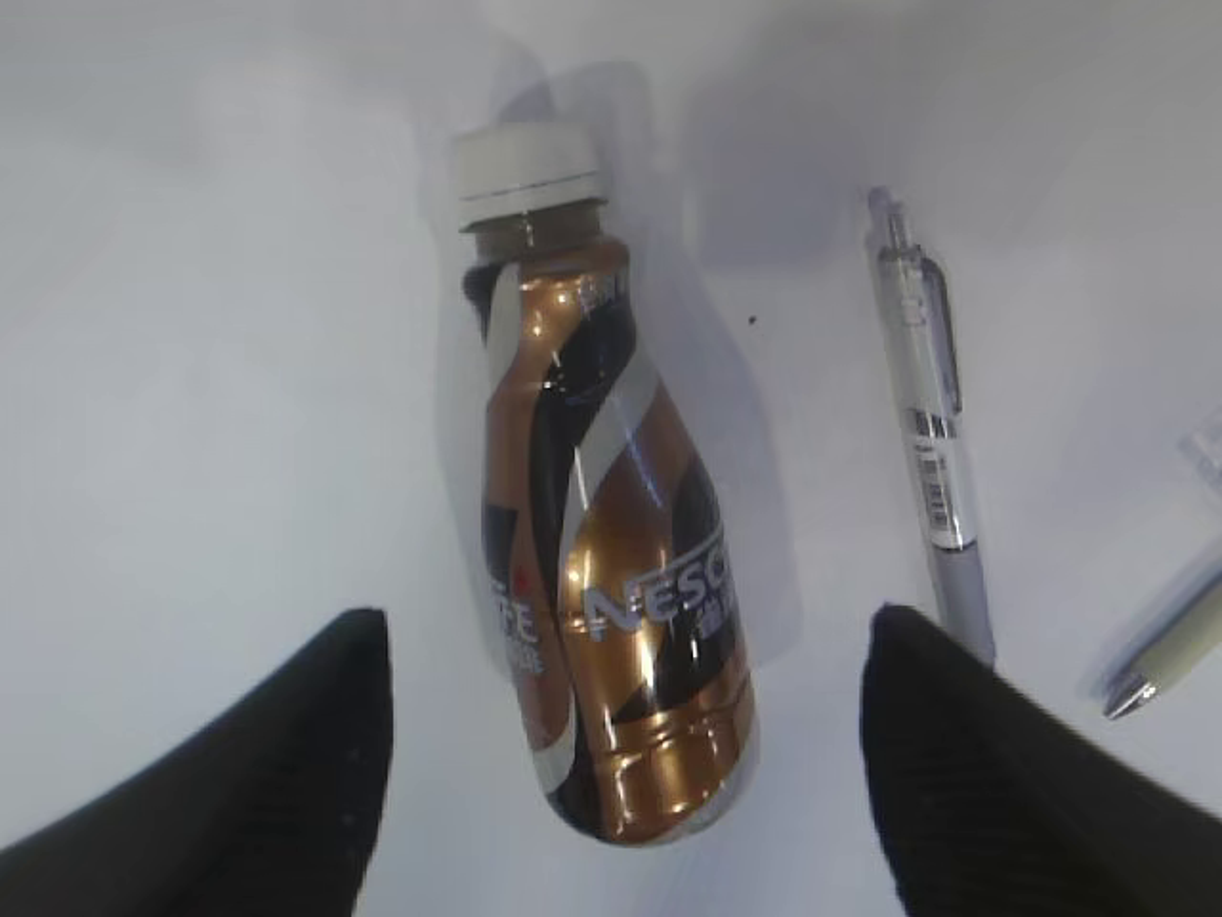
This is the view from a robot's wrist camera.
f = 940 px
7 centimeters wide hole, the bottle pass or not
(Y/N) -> Y
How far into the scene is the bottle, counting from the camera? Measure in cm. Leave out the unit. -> 19.8
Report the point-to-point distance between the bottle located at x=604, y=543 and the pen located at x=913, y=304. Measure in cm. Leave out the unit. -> 10.4
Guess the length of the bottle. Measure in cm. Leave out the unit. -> 16.0
